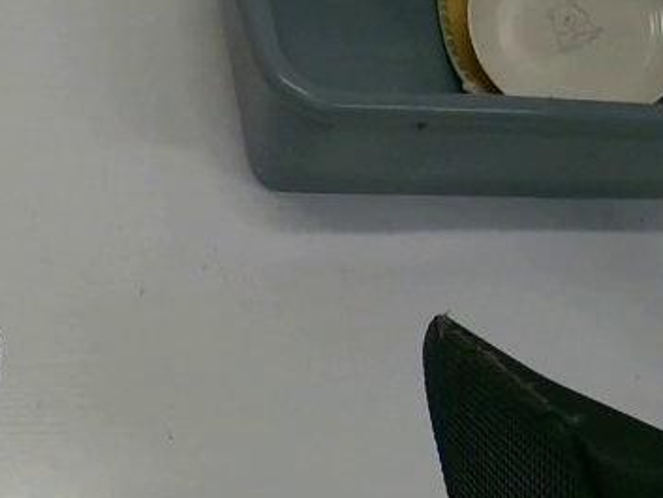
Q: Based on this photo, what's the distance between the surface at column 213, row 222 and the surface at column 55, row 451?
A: 200 mm
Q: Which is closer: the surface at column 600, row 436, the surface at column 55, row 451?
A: the surface at column 600, row 436
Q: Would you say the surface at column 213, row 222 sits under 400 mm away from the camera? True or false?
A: false
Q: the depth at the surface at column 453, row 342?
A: 131 mm
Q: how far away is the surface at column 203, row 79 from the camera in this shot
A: 612 mm
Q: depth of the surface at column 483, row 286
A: 601 mm
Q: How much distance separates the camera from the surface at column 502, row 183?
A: 627 mm
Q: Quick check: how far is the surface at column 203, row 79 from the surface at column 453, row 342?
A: 522 mm
